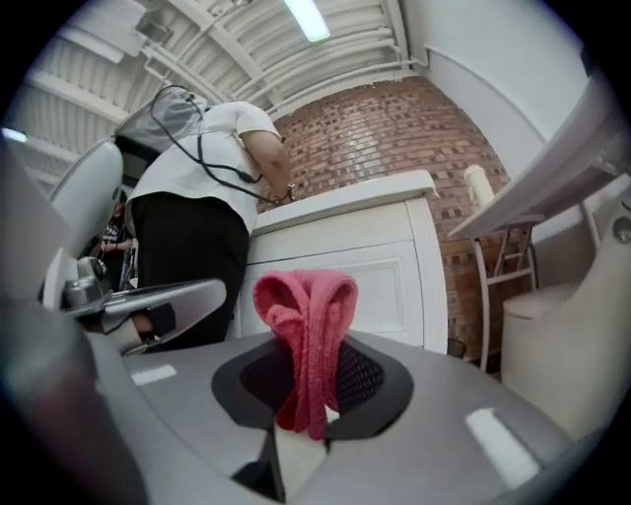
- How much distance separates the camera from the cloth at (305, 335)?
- Around 8.0 centimeters.
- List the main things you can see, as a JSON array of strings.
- ["pink cloth", "person in a white top", "white cabinet", "brick wall", "black cable", "ceiling light", "white table", "pale cylindrical object"]
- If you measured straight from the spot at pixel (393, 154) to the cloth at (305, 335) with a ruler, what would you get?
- Somewhere around 113.8 centimeters.
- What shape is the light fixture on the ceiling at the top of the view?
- A long, narrow rectangle
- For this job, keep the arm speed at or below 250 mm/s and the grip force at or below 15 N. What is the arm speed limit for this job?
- 250 mm/s
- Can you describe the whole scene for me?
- A gripper is in front of a white cabinet, with a folded pinkish-red cloth at its tip. A person in a white top and black bottoms stands to the left with a black cable hanging behind them. Behind the cabinet is a brick wall, and the ceiling is white with exposed beams and pipes.
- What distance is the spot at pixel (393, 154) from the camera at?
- It's about 81.9 centimeters away.
